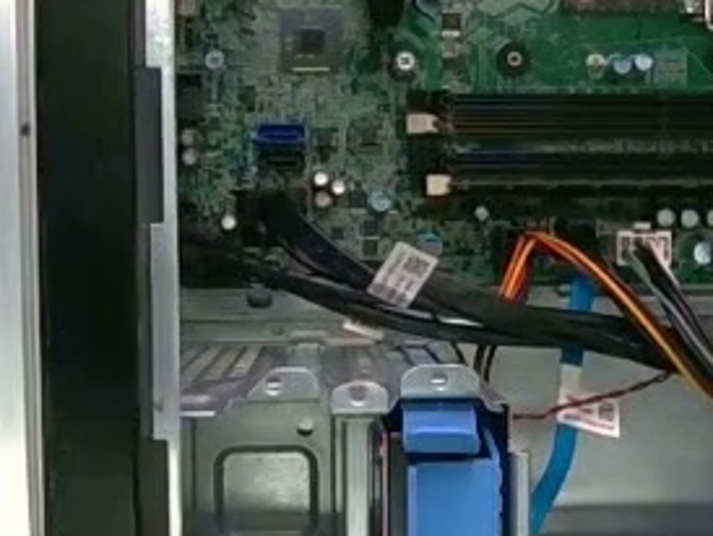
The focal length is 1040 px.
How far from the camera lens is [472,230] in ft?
1.19

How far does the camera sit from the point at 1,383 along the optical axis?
380mm

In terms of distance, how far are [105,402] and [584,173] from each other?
20.5 cm

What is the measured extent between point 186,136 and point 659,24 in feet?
0.56

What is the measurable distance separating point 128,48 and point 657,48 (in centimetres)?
22.4

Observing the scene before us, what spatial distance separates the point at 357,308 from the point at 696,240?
0.14m

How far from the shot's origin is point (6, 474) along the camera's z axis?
1.252 feet

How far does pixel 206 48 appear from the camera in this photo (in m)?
0.36

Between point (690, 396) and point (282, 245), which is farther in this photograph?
point (690, 396)

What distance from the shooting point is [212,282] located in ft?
1.18

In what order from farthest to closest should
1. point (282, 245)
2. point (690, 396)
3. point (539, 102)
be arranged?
point (690, 396) > point (539, 102) > point (282, 245)

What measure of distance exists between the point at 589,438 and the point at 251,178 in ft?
0.52

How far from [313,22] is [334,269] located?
0.337 feet

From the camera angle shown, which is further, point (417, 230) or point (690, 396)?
point (690, 396)

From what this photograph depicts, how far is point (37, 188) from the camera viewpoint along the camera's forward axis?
205mm

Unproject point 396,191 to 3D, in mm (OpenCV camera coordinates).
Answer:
(14, -27, 363)

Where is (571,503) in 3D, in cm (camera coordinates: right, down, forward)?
(8.1, 8.9, 38.7)

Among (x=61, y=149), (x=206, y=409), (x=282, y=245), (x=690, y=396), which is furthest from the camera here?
(x=690, y=396)

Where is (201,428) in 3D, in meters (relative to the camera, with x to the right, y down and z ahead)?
(-0.056, 0.058, 0.376)

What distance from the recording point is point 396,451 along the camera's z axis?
0.23 meters

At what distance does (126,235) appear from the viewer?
206mm

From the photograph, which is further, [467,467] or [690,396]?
[690,396]

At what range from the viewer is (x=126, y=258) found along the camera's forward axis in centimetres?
20.6
